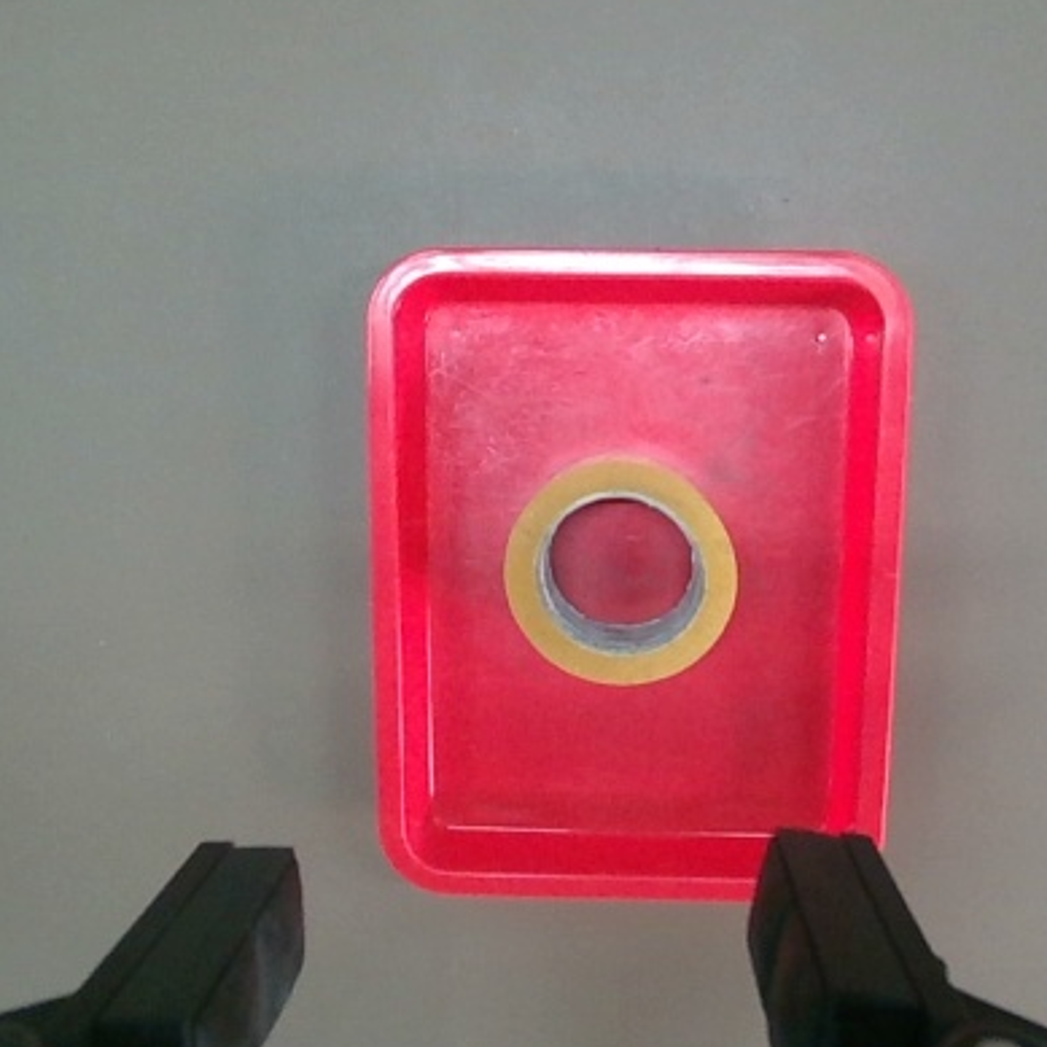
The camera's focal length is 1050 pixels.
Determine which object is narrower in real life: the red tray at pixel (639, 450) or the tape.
The tape

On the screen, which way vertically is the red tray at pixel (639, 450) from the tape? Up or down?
Up

